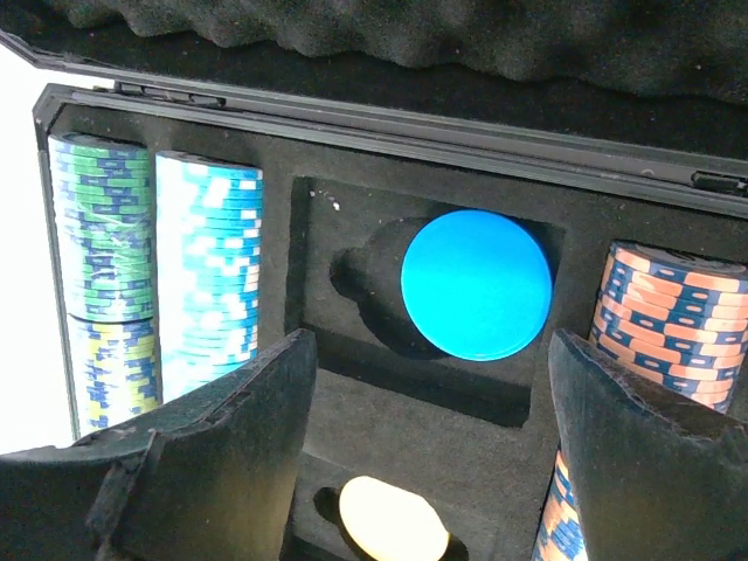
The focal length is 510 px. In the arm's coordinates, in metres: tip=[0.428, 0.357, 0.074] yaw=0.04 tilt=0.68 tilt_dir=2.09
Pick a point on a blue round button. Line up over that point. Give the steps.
Blue round button: pixel (476, 271)
Where the gripper would land: (451, 317)
Gap right in the image ≈ 0.008 m
Gap up in the image ≈ 0.016 m
Image right, in the arm's axes = (cos(yaw), sin(yaw)) = (cos(0.04), sin(0.04)) = (0.999, 0.040)
Image up, in the arm's axes = (-sin(yaw), cos(yaw)) = (-0.040, 0.999)
Move = gap right * image right + gap up * image up = 0.008 * (0.999, 0.040) + 0.016 * (-0.040, 0.999) = (0.007, 0.016) m
New position = tip + move = (0.428, 0.357) + (0.007, 0.016) = (0.435, 0.373) m
Length of the move = sqrt(0.007^2 + 0.016^2) = 0.017 m
Already lined up (within 0.02 m)? 0.017 < 0.02, so yes
